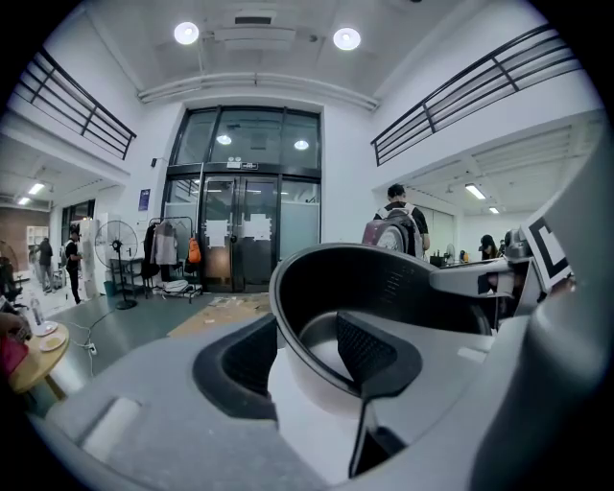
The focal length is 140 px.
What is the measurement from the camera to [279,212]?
289.5 cm

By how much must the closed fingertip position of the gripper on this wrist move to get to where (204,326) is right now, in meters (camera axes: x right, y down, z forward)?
(-1.286, 1.005, 1.369)

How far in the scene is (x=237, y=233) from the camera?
2731 mm

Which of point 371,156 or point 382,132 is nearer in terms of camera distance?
point 382,132

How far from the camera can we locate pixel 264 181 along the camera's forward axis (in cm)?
280.5

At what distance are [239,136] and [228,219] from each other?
1941 mm

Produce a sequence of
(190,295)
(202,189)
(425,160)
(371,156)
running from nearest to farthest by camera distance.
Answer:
(425,160)
(190,295)
(202,189)
(371,156)

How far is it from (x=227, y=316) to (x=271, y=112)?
441.9 centimetres

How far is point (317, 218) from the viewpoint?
10.234 ft

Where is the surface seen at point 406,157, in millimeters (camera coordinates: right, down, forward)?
(1771, -1512, 2015)

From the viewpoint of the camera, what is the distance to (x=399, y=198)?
1.184 metres

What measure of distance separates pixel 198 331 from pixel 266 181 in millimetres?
2812

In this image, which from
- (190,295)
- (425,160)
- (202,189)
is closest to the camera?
(425,160)

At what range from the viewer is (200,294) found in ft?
7.895

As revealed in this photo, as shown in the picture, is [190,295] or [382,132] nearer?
[190,295]

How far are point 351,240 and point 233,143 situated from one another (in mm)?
3385

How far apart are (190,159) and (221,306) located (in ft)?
10.354

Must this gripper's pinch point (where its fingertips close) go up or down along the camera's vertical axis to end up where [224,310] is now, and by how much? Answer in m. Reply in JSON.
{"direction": "down", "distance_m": 1.000}

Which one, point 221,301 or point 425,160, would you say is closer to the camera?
point 425,160

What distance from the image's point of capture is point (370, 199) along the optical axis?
304.1cm

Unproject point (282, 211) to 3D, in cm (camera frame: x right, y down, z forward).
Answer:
(-47.1, -67.2, 294.4)

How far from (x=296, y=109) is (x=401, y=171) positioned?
292.9cm

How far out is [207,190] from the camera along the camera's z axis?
8.329 feet

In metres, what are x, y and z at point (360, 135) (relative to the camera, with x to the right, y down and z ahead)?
(1.347, -2.654, 2.938)

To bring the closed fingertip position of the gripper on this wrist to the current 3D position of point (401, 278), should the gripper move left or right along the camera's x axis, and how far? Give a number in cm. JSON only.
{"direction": "right", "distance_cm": 12.4}

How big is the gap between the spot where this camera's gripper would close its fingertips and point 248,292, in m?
3.096

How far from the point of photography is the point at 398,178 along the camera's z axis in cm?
231.7
